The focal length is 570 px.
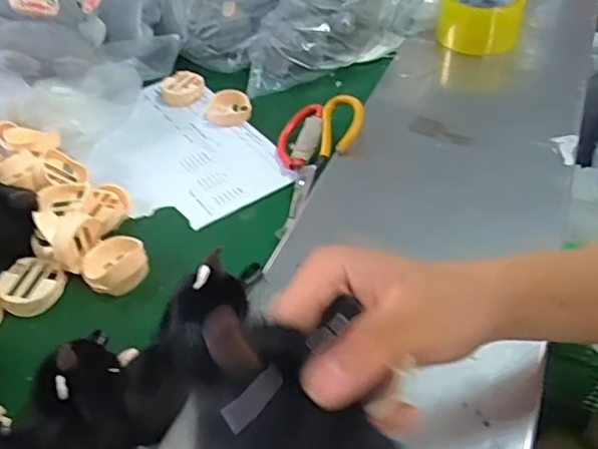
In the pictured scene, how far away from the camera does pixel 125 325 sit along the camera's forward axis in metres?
0.525

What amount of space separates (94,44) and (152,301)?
1.291 feet

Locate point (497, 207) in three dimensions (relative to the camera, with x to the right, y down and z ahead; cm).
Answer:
(20.8, -1.7, 59.7)

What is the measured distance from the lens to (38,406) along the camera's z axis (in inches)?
15.95

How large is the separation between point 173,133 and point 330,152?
0.716 feet

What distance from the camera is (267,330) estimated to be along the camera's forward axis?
24.1 cm

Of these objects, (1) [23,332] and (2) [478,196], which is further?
(2) [478,196]

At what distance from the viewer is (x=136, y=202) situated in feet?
2.032

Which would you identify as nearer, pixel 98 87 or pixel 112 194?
pixel 112 194

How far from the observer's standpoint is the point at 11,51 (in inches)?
26.05

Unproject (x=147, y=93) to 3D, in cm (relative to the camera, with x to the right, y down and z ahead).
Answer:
(-20.4, -17.7, 77.1)

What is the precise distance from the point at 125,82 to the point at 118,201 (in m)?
0.225

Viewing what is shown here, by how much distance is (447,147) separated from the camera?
2.037ft

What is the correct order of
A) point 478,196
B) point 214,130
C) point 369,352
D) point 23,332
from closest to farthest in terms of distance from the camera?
1. point 369,352
2. point 23,332
3. point 478,196
4. point 214,130

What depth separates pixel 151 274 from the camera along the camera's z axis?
54.8cm

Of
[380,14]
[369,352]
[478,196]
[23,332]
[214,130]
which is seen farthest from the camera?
[380,14]

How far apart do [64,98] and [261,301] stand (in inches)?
14.80

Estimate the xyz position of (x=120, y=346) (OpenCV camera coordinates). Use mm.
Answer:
(-161, 110, 514)

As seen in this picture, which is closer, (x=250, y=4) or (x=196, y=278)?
(x=196, y=278)

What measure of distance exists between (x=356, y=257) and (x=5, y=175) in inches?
19.46

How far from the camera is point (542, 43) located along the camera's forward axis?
79.6 cm

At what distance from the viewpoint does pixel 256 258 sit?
1.830 ft

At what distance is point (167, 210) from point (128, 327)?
0.143m
